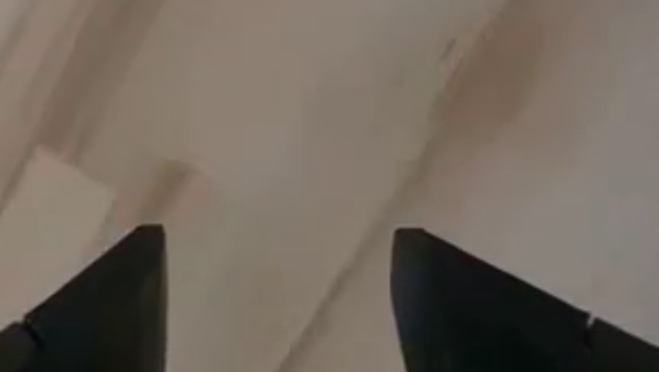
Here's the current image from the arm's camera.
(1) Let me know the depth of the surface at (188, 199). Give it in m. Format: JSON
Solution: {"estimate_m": 0.290}
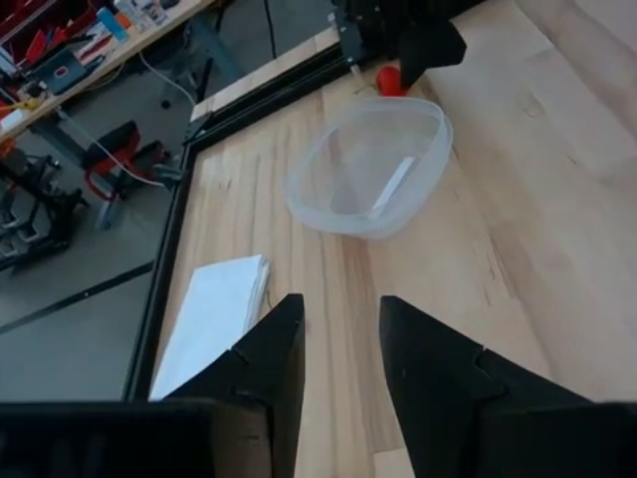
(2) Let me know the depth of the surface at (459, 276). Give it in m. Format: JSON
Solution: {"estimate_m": 0.370}
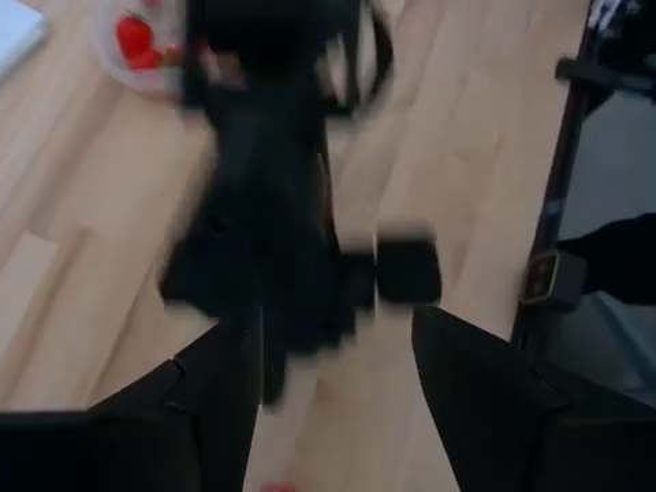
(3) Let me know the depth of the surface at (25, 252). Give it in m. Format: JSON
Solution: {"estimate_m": 0.405}
